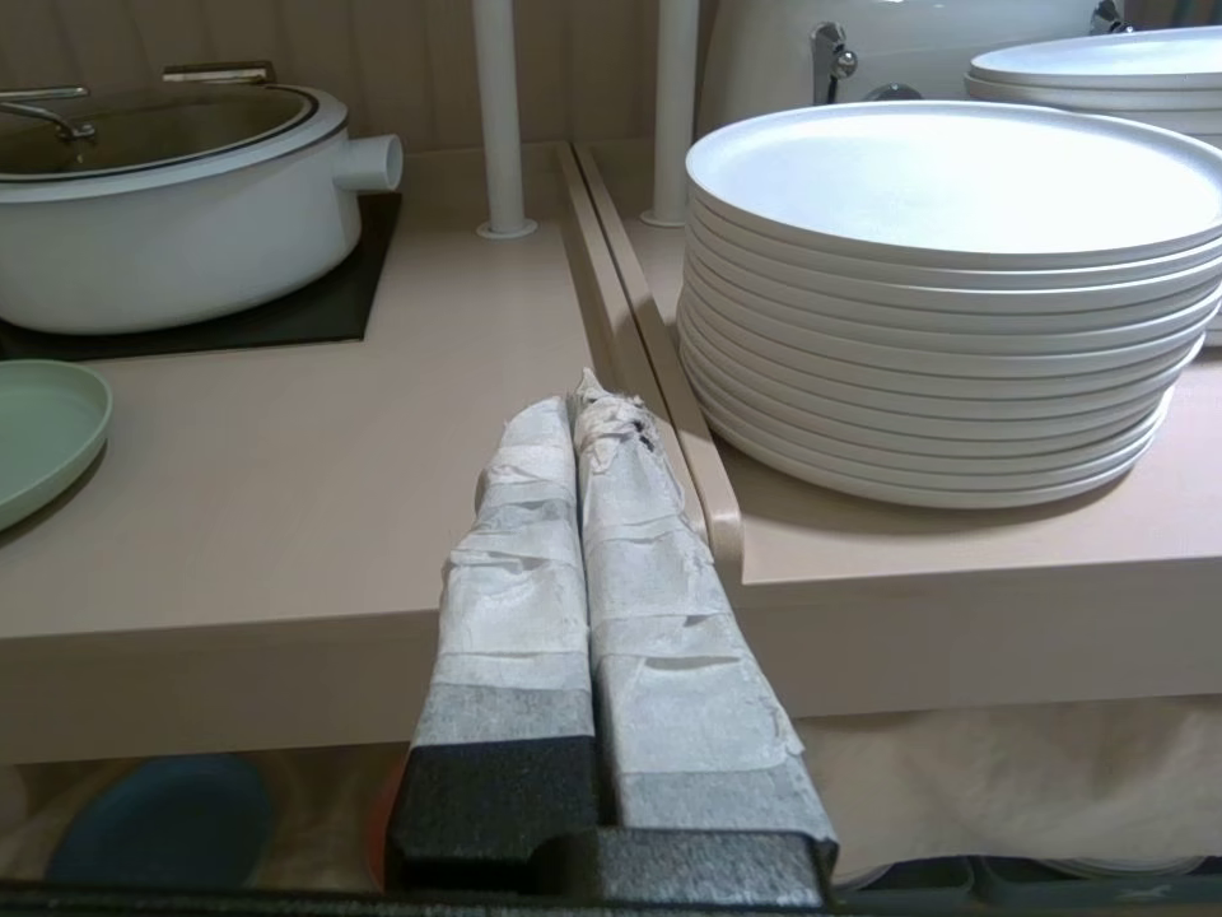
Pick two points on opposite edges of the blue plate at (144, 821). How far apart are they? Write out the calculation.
True span: about 18.4 cm
Opposite edges: (73, 821), (273, 821)
Apparent span = 273 - 73 = 200 px
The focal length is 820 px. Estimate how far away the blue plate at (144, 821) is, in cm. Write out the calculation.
Distance from the camera = focal length * true span / apparent span = 820 * 18.4 / 200 = 75.4 cm
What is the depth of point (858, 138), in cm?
42.3
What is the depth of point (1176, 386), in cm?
41.9
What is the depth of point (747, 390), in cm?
37.0
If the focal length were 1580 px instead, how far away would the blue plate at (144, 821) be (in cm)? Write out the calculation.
Distance from the camera = focal length * true span / apparent span = 1580 * 18.4 / 200 = 145.4 cm
